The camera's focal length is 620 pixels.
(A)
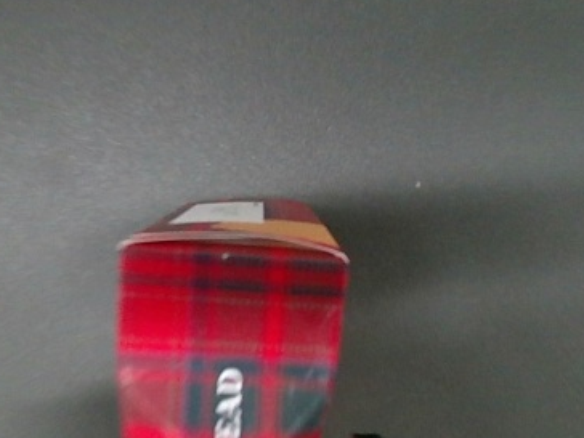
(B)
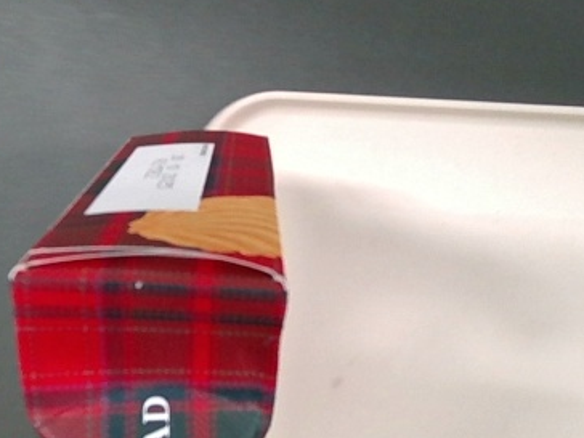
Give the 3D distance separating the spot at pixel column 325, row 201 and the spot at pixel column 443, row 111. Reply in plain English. The distance of the spot at pixel column 325, row 201 from the spot at pixel column 443, row 111 is about 2.4 inches.
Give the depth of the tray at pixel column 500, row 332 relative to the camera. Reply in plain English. Along the camera's viewing axis, the tray at pixel column 500, row 332 is 11.0 inches out.
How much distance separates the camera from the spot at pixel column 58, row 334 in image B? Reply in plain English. Seen from the camera, the spot at pixel column 58, row 334 in image B lies at a depth of 3.5 inches.
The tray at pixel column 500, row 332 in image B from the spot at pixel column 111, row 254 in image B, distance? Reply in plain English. The actual distance between the tray at pixel column 500, row 332 in image B and the spot at pixel column 111, row 254 in image B is close to 8.8 inches.
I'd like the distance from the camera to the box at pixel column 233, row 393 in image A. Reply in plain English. The camera sees the box at pixel column 233, row 393 in image A at a depth of 4.4 inches.
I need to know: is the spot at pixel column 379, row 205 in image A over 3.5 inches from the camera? yes
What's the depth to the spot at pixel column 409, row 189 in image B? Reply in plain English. From where the picture was taken, the spot at pixel column 409, row 189 in image B is about 10.6 inches away.
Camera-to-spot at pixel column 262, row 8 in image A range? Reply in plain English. From the lens, the spot at pixel column 262, row 8 in image A is about 8.3 inches away.
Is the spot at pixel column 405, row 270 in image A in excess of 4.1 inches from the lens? yes
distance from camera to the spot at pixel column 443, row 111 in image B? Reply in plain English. Looking through the camera, the spot at pixel column 443, row 111 in image B is about 10.6 inches away.
